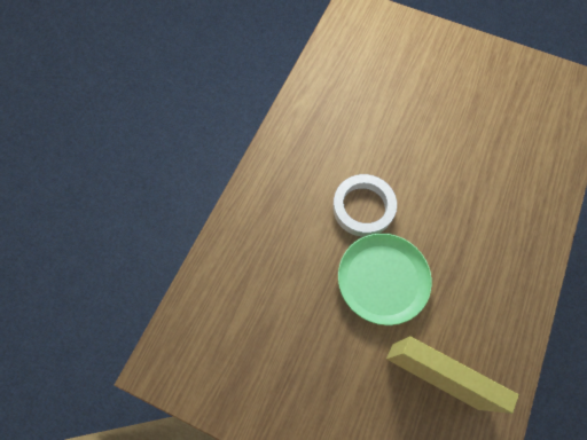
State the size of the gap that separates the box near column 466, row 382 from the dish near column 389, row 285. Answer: 2.7 centimeters.
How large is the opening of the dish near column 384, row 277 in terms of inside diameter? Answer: 14.6 centimeters.
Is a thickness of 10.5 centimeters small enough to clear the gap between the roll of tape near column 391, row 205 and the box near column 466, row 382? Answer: Yes.
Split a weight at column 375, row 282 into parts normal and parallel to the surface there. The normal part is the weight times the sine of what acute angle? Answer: 90°.
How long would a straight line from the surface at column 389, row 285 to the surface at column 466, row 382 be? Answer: 19.4 centimeters.
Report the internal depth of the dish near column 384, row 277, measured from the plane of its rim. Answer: 1.7 centimeters.
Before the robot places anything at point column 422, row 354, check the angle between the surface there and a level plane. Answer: 1°.
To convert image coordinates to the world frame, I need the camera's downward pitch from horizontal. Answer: 69°.
